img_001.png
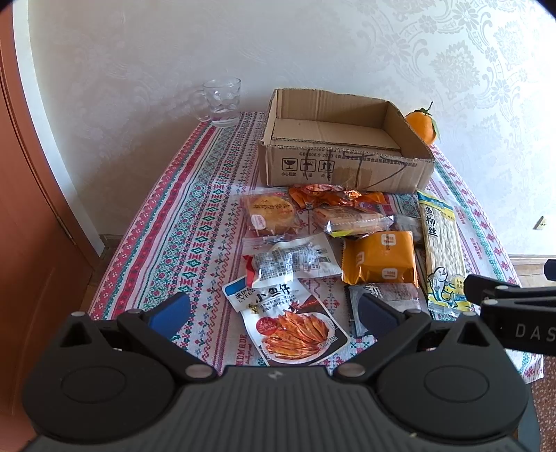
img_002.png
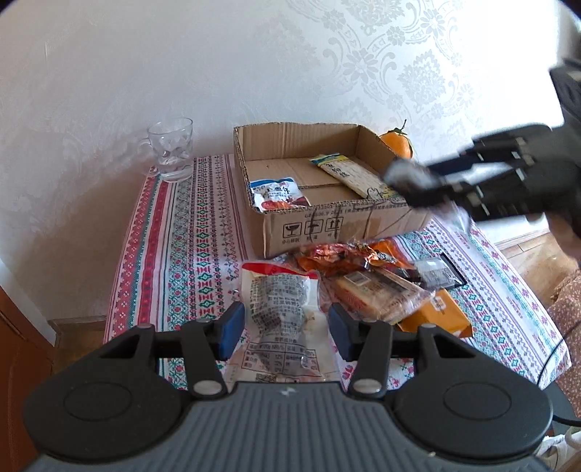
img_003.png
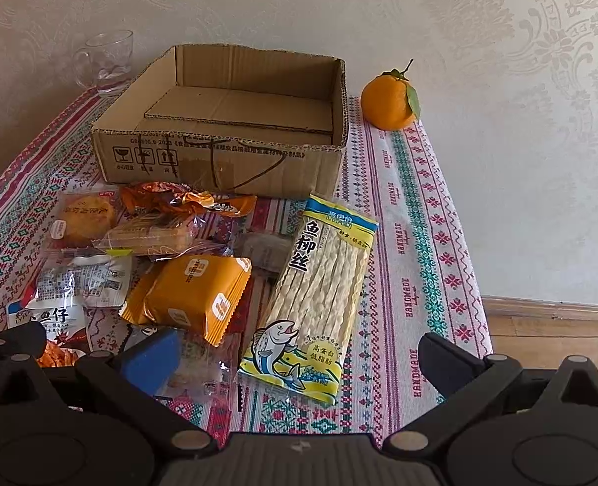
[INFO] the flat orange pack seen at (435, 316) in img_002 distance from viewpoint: 0.230 m
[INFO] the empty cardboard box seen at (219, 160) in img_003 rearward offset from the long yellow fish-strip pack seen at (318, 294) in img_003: 0.053 m
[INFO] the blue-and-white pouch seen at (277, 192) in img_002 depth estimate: 0.378 m
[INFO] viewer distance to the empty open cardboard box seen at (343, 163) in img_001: 0.325 m
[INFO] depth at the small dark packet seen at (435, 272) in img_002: 0.292 m
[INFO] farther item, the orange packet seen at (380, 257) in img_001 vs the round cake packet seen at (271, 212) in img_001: the round cake packet
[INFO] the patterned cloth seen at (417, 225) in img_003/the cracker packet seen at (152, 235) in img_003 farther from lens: the patterned cloth
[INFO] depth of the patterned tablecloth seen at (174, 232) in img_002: 0.339 m
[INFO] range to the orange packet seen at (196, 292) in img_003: 0.243 m
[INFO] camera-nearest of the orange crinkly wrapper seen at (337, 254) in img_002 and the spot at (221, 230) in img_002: the orange crinkly wrapper seen at (337, 254) in img_002
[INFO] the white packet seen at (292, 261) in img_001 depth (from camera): 0.262 m
